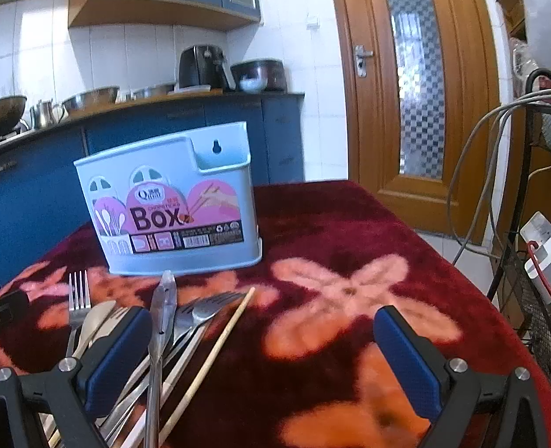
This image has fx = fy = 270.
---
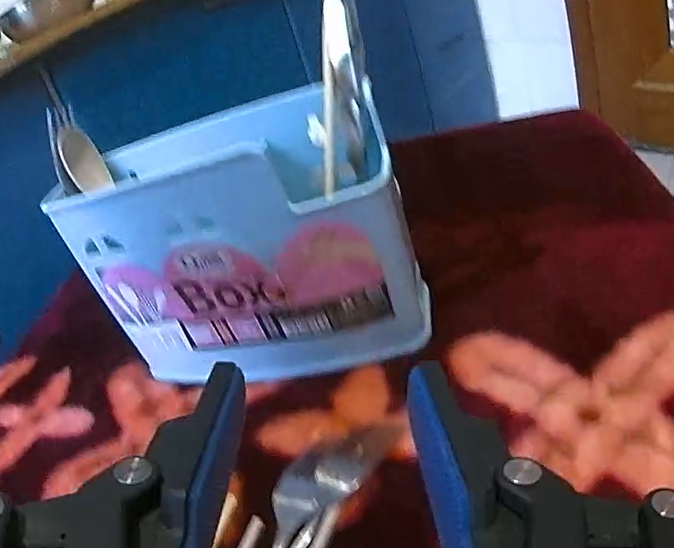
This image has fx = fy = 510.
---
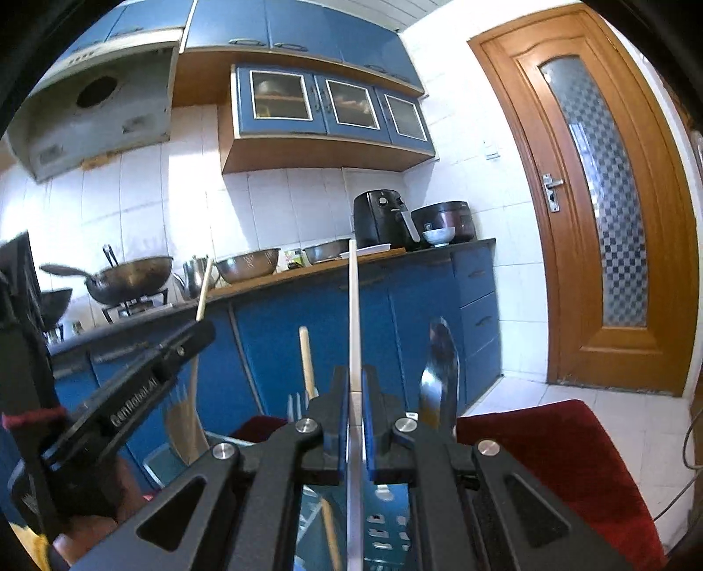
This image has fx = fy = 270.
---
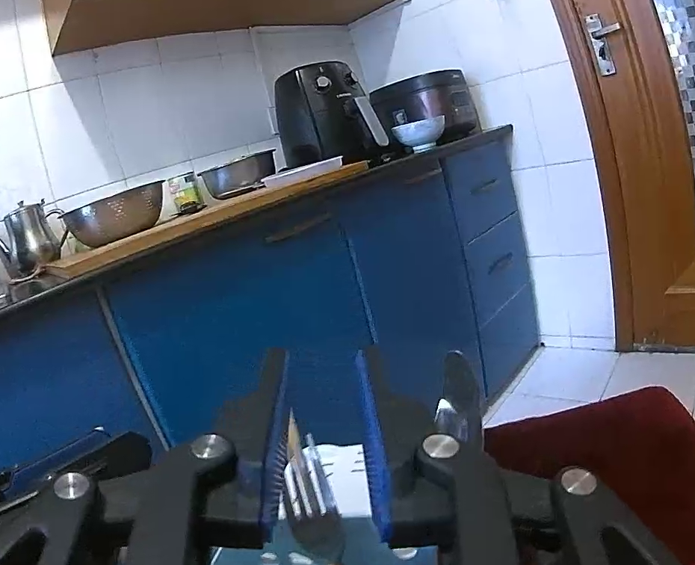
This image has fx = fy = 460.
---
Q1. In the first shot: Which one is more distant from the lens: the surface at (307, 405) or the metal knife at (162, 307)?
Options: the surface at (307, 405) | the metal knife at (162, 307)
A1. the metal knife at (162, 307)

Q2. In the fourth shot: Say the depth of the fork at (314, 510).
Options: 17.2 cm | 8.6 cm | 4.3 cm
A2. 17.2 cm

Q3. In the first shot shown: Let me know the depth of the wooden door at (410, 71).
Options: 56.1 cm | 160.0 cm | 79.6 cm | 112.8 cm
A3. 112.8 cm

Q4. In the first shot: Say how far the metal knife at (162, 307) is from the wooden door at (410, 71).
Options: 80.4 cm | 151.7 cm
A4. 151.7 cm

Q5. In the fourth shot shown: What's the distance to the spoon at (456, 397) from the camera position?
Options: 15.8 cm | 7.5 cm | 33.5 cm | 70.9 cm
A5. 15.8 cm

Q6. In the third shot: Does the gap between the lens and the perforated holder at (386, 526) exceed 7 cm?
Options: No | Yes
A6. Yes

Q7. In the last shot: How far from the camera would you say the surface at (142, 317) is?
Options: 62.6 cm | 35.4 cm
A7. 62.6 cm

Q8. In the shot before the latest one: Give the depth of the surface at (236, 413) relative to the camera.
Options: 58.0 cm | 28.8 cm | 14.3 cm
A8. 58.0 cm

